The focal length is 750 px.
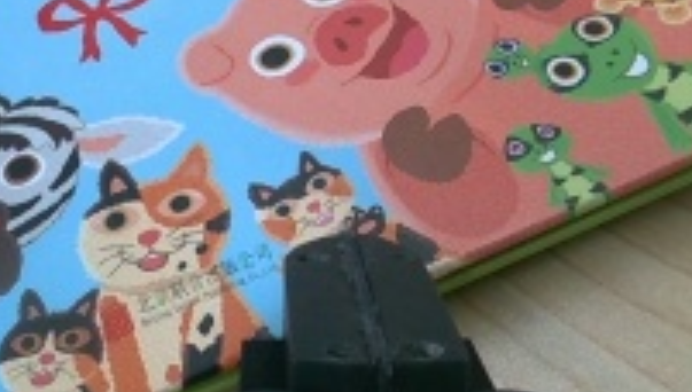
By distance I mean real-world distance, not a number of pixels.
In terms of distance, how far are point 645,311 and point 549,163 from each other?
30 millimetres

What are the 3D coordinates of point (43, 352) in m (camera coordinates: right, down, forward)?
(-0.046, 0.024, 0.108)

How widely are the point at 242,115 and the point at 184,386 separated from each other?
4.9 cm

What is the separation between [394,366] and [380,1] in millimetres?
89

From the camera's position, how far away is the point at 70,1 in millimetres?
150

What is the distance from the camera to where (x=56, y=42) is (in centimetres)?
14.4

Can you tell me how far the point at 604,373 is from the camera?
0.395ft

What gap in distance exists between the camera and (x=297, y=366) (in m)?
0.07

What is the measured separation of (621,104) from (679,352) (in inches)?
1.60

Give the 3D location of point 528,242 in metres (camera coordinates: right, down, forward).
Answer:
(0.027, 0.007, 0.116)

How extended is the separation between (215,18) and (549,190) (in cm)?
7.0

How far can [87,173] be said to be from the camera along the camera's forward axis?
4.96 inches

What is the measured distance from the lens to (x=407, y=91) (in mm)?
130

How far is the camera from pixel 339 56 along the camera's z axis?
0.14m

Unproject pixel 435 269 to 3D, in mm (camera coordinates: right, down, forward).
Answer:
(11, 10, 97)

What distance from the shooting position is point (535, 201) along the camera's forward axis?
11.7 cm

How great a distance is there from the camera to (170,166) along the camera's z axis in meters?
0.12

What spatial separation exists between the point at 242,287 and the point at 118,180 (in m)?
0.04
